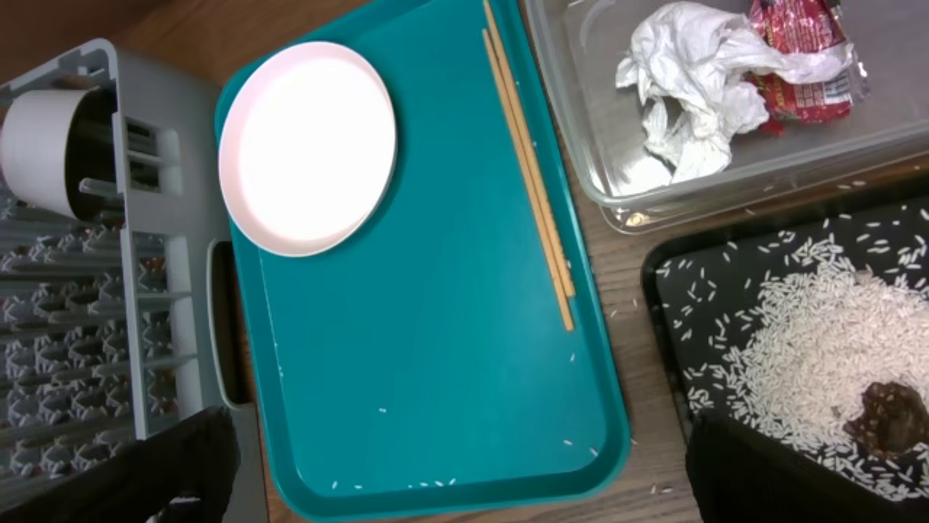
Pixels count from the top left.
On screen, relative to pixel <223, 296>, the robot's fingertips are lower.
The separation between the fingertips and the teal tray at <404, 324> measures 294 millimeters.
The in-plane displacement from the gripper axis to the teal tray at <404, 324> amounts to 48 millimeters to the left and 137 millimeters down.
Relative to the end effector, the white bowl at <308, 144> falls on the left.
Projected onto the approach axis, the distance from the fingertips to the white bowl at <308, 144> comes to 355 millimeters.
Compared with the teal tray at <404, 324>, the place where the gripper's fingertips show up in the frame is lower.
